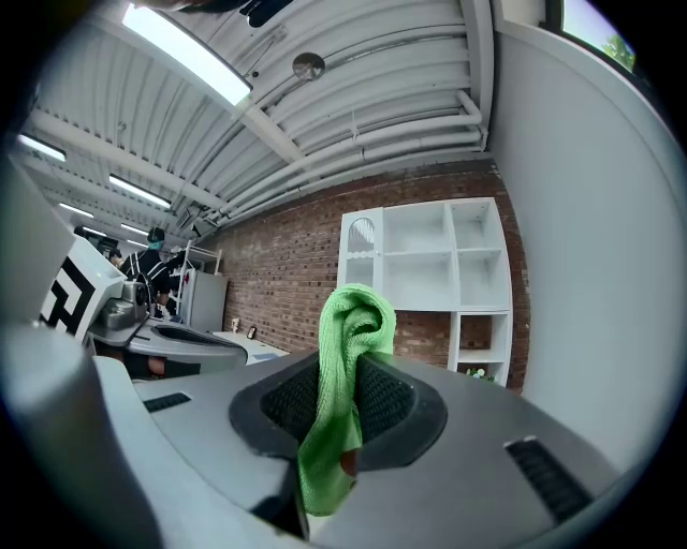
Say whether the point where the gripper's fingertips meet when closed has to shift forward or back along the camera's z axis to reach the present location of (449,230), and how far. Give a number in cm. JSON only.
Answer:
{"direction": "forward", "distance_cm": 73.4}

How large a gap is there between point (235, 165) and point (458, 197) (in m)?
2.586

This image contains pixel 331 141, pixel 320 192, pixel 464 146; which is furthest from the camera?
pixel 320 192

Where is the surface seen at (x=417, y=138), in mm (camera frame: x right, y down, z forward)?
(587, -1055, 1045)

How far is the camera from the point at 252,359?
1.123 m

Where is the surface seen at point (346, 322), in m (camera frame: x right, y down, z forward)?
(0.001, 0.032, 0.095)

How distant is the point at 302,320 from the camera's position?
4.923ft

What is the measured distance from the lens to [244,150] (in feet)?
4.961

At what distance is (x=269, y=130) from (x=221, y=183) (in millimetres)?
1458

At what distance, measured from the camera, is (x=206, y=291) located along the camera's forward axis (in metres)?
1.863

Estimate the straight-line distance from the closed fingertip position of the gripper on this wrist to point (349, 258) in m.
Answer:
0.959

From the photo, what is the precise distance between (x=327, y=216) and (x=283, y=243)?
63.4cm

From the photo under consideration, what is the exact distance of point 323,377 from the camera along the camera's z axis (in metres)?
0.085

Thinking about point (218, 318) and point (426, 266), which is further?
point (218, 318)

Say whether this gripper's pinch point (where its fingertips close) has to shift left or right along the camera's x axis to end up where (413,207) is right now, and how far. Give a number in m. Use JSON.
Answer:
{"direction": "right", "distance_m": 0.453}

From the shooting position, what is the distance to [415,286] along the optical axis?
1.080 meters

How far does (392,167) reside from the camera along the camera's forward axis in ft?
4.617

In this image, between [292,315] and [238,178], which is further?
[238,178]

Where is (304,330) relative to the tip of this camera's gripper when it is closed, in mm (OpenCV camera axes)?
(-375, 537, 1360)

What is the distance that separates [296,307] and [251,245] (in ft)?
4.210

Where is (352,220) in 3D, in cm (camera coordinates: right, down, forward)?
(5.7, -34.2, 111.3)

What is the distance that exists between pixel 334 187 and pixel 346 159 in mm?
412

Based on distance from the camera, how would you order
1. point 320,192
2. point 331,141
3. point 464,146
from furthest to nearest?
point 320,192 > point 331,141 > point 464,146

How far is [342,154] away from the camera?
4.409 feet

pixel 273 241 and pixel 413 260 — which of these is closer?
pixel 413 260

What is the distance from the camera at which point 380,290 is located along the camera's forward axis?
0.920m

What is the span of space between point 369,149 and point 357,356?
5.241 feet
